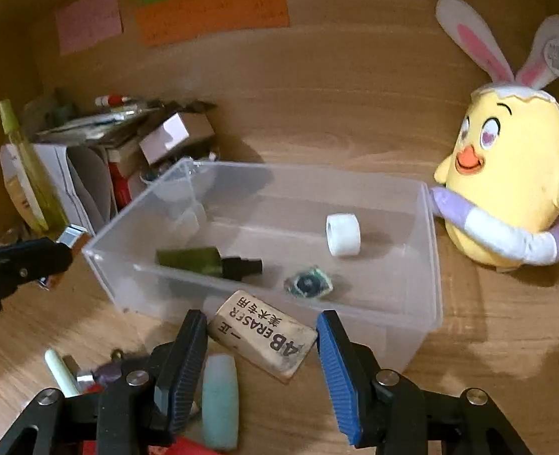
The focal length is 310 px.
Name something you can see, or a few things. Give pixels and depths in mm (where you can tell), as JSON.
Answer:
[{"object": "worktop", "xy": [514, 386]}, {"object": "green bottle", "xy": [195, 262], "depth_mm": 238}, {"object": "eraser", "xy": [262, 333], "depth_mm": 113}]

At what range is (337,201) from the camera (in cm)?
30.1

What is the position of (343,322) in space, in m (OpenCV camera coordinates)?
(0.036, 0.053, 0.165)

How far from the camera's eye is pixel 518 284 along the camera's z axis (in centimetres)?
24.3

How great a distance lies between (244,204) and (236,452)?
0.248 m

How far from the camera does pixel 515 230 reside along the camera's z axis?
0.188 meters

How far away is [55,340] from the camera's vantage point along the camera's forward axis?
0.746ft

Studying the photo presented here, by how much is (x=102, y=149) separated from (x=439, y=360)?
42.2cm

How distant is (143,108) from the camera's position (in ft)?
1.223

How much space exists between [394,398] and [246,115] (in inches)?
14.94

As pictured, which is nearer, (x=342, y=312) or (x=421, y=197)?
(x=342, y=312)

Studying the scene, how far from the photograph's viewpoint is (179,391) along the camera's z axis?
69 mm

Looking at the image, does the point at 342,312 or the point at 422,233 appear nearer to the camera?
the point at 342,312

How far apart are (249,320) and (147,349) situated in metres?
0.159

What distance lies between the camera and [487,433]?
0.164 ft

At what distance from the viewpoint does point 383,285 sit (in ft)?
0.873

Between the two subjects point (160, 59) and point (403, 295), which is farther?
point (160, 59)

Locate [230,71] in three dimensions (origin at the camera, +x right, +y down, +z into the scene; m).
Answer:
(-0.059, -0.199, 0.355)
